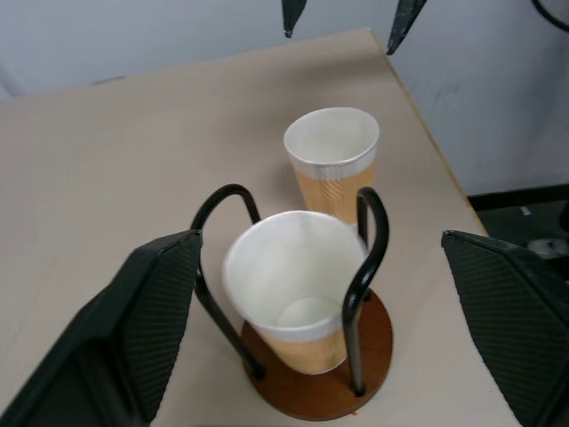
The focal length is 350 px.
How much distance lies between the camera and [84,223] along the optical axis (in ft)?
1.226

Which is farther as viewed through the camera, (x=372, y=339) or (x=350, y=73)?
(x=350, y=73)

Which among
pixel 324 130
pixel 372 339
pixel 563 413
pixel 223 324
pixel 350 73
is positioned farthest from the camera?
pixel 350 73

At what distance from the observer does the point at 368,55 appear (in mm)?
501

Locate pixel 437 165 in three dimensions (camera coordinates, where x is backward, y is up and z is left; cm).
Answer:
(-34.1, 5.0, -15.0)

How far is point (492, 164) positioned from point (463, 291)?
3.363ft

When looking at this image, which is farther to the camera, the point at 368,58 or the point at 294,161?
the point at 368,58

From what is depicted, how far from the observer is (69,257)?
0.345 meters

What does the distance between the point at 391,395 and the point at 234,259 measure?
0.437ft

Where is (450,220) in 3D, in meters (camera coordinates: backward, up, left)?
(-0.296, -0.004, -0.141)

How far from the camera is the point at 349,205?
0.280 m

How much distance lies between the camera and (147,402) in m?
0.069

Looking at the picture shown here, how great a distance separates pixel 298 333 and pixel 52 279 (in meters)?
0.282

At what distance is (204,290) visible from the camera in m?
0.170

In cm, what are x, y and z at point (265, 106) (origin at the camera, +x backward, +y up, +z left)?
(-46.0, 14.4, 2.6)

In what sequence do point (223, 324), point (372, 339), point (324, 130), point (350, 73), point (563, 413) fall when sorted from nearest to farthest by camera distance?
1. point (563, 413)
2. point (223, 324)
3. point (372, 339)
4. point (324, 130)
5. point (350, 73)

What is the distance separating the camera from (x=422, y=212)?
307 millimetres

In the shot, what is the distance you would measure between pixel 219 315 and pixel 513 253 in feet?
0.475

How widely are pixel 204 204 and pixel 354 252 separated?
0.277 ft

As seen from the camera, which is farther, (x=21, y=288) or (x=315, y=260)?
(x=21, y=288)

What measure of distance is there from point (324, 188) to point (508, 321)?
0.197 meters

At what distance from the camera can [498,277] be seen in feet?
0.252

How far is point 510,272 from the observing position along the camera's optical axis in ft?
0.238
